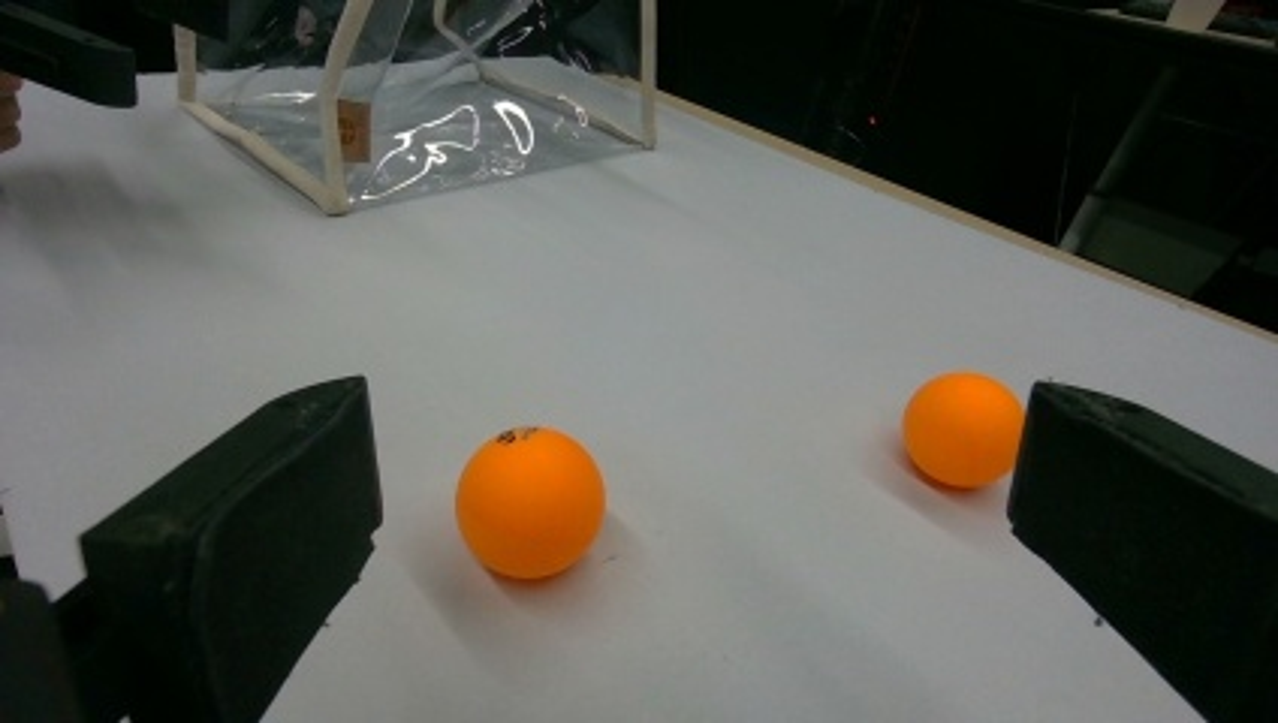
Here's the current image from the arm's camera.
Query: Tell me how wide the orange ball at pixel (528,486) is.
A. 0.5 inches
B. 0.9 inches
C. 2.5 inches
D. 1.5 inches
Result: D
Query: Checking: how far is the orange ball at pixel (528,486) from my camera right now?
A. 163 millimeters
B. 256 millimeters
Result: A
